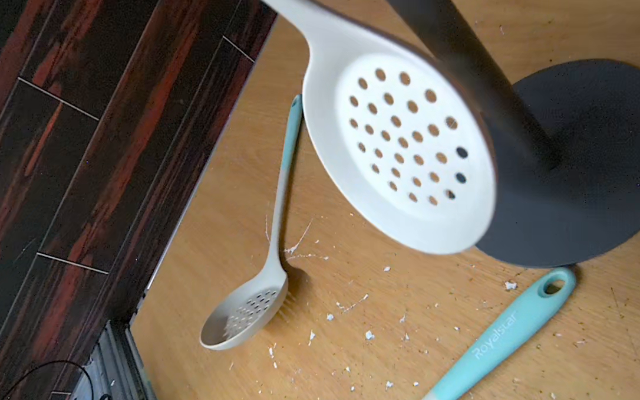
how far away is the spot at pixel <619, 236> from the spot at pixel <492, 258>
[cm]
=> 7.3 cm.
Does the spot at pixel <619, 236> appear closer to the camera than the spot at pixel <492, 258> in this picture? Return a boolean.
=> True
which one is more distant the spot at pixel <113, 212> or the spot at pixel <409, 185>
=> The spot at pixel <113, 212>.
